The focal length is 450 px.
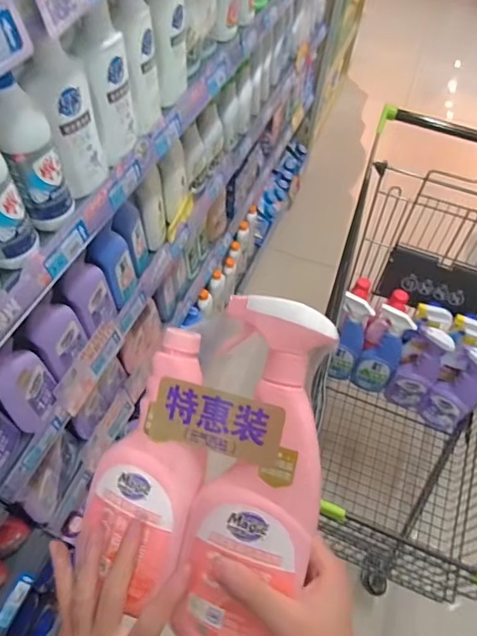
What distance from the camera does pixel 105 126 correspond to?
704mm

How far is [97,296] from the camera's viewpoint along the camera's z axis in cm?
87.1

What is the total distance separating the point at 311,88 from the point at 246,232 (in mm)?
913

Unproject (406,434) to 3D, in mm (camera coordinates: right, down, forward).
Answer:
(447, 310, 1196)

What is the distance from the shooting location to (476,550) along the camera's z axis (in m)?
0.903

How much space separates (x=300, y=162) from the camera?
2.355m

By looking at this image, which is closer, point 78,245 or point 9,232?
point 9,232

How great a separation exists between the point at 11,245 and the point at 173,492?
41.7cm

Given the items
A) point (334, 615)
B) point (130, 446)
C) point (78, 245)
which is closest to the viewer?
point (334, 615)

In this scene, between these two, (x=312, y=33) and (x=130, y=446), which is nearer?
(x=130, y=446)

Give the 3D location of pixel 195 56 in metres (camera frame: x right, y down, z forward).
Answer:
(-0.091, -0.556, 0.955)

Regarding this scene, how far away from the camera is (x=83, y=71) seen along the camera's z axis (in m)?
0.628

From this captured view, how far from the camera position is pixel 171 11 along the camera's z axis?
0.766m

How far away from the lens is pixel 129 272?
0.963 metres

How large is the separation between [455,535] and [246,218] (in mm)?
1248

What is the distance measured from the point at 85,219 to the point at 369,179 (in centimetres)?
72.1

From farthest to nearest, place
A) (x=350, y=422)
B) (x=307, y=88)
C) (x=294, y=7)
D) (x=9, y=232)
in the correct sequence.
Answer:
(x=307, y=88) > (x=294, y=7) > (x=350, y=422) > (x=9, y=232)

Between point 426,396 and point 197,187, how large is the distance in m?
0.817

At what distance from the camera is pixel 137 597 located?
0.352 m

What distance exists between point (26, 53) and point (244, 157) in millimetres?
996

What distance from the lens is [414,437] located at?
119.2 cm

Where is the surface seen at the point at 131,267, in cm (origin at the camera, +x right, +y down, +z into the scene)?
(-22.9, -10.9, 96.6)

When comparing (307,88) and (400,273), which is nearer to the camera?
(400,273)
